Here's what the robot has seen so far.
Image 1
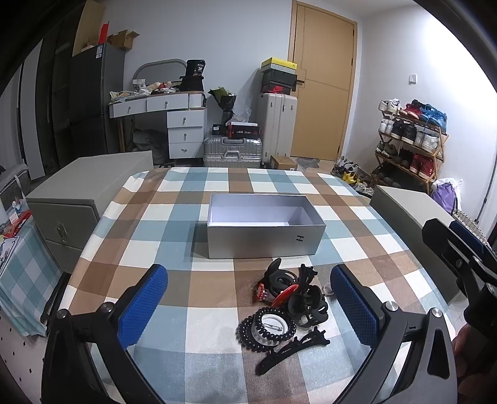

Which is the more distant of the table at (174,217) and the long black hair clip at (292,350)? the table
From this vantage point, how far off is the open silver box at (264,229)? 26.8 cm
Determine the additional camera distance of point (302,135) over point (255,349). 199.6 cm
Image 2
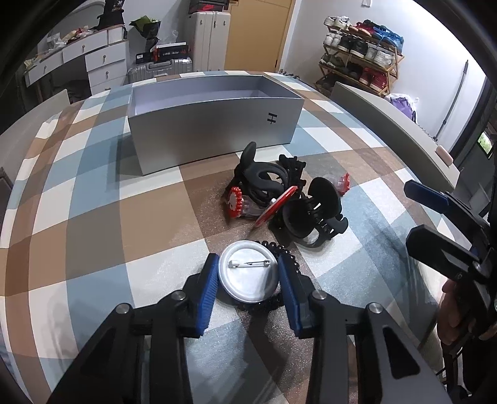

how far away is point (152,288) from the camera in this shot 11.0 cm
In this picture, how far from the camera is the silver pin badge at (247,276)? 11.2 cm
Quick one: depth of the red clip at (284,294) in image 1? 20.0 cm
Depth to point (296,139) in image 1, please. 219.6 cm
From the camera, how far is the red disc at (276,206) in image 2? 12.7 cm
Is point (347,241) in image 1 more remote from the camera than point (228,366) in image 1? yes
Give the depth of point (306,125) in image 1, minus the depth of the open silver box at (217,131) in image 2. 192.5 cm
